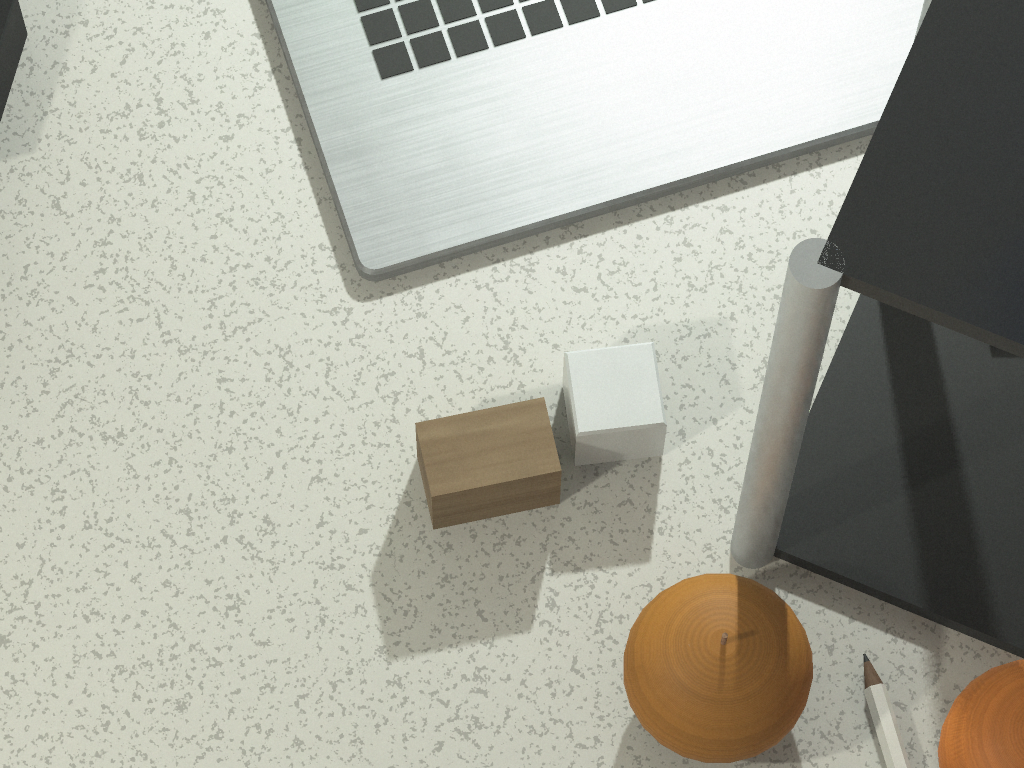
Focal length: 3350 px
Q: What's the camera's distance to the block near (488, 463)? Report lengths in metres.
A: Along the camera's viewing axis, the block near (488, 463) is 1.50m out.
Q: Would the cube near (614, 403) be more than 1.2m from the camera in this shot?
A: yes
Q: So how far away from us is the surface at (608, 145) in this picture? Report lengths in metres.
A: Looking through the camera, the surface at (608, 145) is about 1.60m away.
Q: Please give distance of the cube near (614, 403) from the surface at (201, 707). Report lengths in metres.
A: The vector from the cube near (614, 403) to the surface at (201, 707) has a length of 0.23m.
Q: Need depth of the surface at (357, 125) from the camera. Report lengths in metres.
A: Relative to the camera, the surface at (357, 125) sits at a depth of 1.60m.
Q: Give me the range from the camera to the surface at (879, 47). Report lengths in metres.
A: The camera is separated from the surface at (879, 47) by 1.62m.
Q: What's the distance between the surface at (879, 47) and the block near (488, 463)? Report lengths in metres.
A: Taking depth into account, the surface at (879, 47) and the block near (488, 463) are 0.30m apart.
